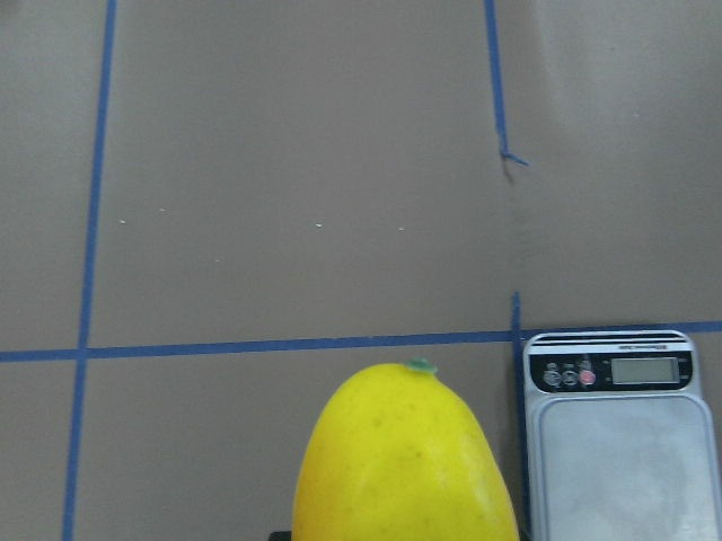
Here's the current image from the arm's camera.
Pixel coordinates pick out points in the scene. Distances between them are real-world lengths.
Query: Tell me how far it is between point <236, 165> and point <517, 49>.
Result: 12.1 in
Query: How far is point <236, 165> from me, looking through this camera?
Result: 20.4 in
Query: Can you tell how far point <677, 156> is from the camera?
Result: 19.8 in
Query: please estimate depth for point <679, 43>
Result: 20.7 in
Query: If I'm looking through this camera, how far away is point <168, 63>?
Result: 21.3 in
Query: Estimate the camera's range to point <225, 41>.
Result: 21.4 in
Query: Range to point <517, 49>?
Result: 20.9 in
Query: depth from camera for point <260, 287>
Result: 19.5 in
